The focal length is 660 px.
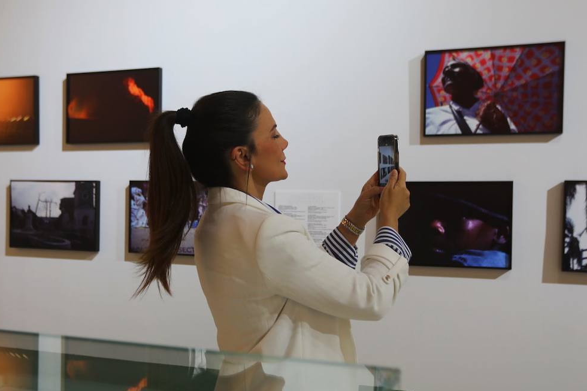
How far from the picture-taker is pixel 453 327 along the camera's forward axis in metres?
4.12

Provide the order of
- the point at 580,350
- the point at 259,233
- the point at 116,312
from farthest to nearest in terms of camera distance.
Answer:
the point at 116,312
the point at 580,350
the point at 259,233

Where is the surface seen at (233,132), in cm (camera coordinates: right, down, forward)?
(-21, -22, 233)

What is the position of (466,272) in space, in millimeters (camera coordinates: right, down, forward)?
(1071, 476, 4104)

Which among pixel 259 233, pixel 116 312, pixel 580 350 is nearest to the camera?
pixel 259 233

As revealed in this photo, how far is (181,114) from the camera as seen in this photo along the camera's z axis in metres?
2.35

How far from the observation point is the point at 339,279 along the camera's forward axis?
2.07m

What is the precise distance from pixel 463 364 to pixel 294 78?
2146 millimetres

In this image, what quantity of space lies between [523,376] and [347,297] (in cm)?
239

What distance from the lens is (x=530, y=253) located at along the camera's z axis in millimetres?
4002

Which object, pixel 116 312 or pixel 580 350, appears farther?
pixel 116 312

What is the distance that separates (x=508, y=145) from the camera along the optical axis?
4032 mm

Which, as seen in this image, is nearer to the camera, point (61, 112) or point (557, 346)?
point (557, 346)

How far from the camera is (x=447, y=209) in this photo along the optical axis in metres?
4.12

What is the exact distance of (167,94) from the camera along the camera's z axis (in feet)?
15.5

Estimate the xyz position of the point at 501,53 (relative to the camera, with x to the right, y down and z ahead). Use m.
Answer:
(1.25, -0.85, 4.03)

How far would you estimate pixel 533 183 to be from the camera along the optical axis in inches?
157

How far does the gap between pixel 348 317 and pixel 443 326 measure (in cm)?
216

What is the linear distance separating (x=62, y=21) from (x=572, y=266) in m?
3.99

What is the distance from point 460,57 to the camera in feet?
13.4

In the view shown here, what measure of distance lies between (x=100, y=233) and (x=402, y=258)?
10.6 ft

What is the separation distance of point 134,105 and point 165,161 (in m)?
2.60

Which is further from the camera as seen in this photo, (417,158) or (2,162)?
(2,162)
